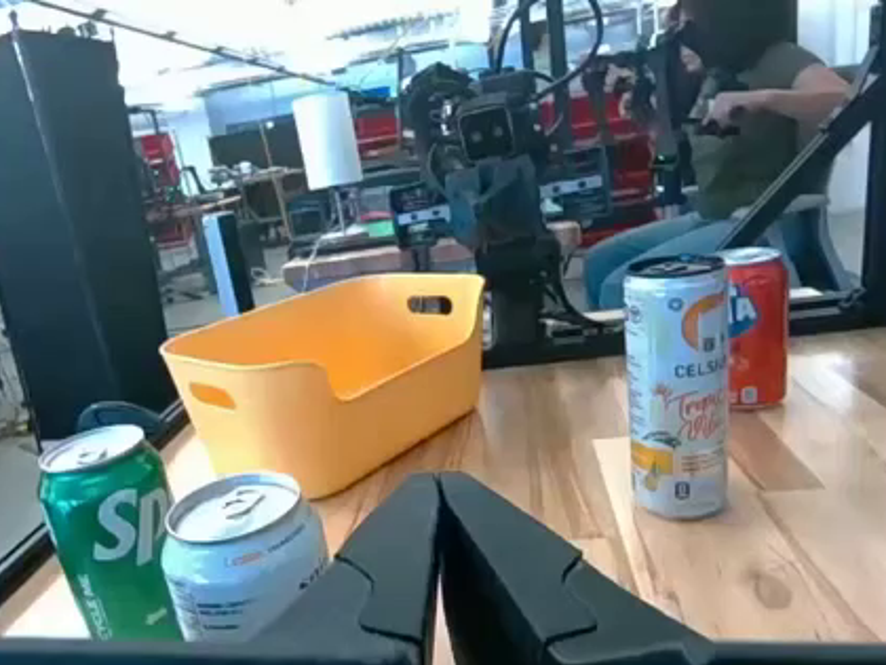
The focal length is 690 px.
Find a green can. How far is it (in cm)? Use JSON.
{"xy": [104, 482], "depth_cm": 34.2}
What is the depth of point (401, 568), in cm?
7.1
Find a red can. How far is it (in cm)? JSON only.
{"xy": [760, 277], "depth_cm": 51.7}
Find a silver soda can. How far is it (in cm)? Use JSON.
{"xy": [243, 552], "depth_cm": 25.0}
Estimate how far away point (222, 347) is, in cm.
62.5
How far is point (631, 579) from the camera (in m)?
0.381
